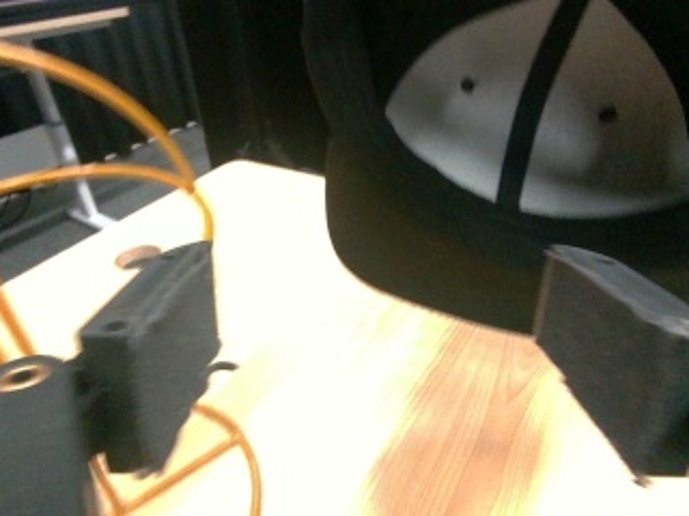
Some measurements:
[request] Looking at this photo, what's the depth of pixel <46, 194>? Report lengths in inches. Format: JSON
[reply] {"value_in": 76.7}
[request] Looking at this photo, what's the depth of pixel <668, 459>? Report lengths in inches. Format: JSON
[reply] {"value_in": 2.8}
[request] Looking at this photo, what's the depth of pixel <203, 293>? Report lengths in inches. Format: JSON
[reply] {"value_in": 3.5}
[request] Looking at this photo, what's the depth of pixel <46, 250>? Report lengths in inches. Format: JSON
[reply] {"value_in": 63.6}
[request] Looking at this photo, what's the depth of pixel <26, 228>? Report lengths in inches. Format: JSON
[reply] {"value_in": 68.5}
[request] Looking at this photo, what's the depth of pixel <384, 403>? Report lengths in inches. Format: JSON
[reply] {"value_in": 12.8}
